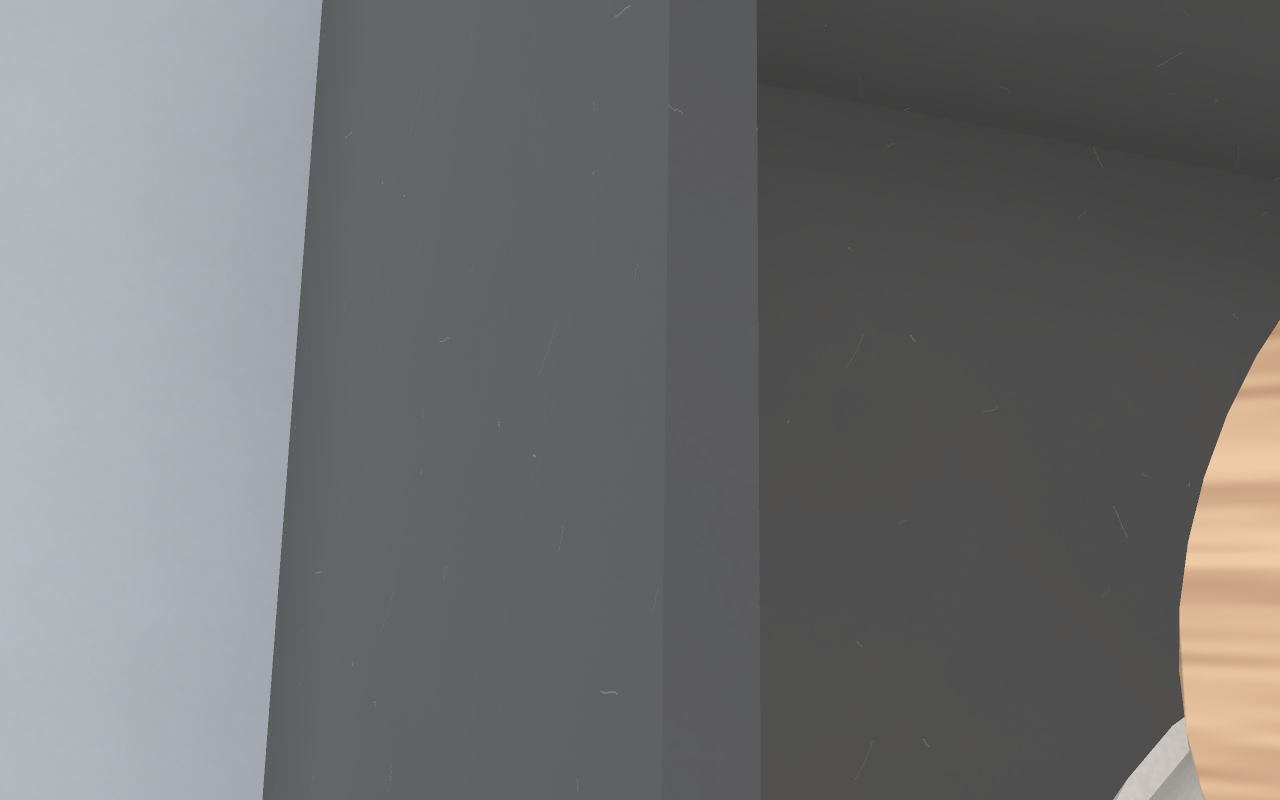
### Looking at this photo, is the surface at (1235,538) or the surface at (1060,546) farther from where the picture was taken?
the surface at (1060,546)

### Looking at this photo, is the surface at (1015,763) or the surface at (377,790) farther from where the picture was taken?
the surface at (1015,763)

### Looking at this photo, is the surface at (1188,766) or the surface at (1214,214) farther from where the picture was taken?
the surface at (1214,214)

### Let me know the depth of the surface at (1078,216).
18.3 inches

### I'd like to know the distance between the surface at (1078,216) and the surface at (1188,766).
6.4 inches

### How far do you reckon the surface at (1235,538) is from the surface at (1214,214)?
8.3 inches

